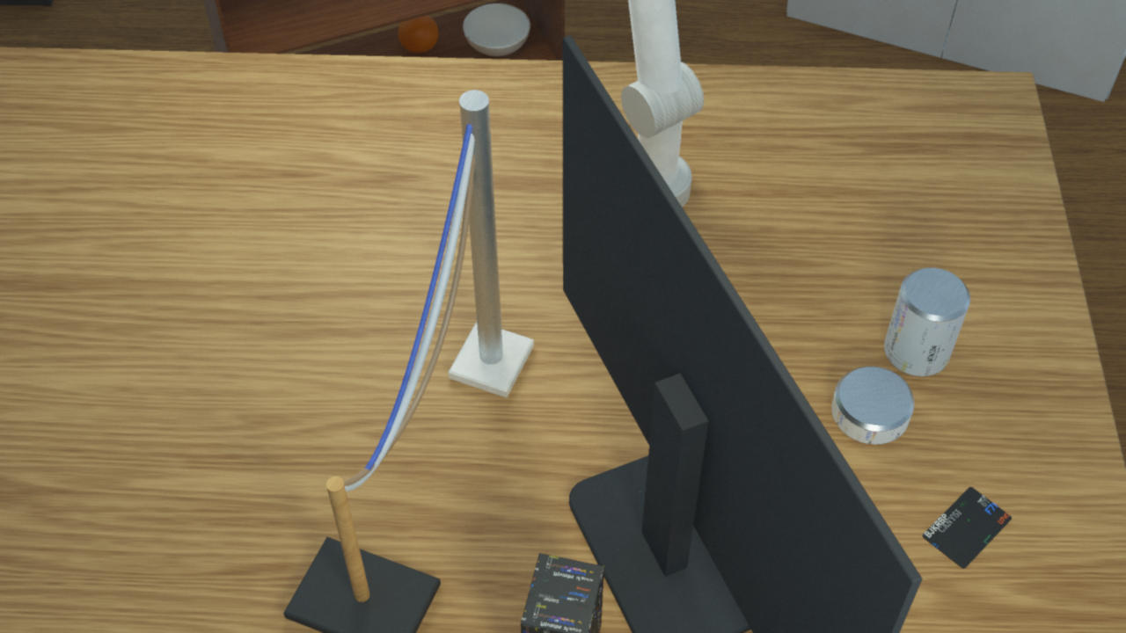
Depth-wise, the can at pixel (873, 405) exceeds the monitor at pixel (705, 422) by 1.0 feet.
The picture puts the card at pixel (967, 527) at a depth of 4.9 feet.
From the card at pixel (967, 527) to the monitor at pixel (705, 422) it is 1.3 feet.
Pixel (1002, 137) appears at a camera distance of 6.0 feet.
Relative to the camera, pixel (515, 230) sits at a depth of 5.7 feet.
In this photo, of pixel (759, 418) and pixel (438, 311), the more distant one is pixel (438, 311).
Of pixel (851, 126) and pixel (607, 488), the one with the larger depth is pixel (851, 126).
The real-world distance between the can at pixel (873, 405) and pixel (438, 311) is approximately 1.6 feet.
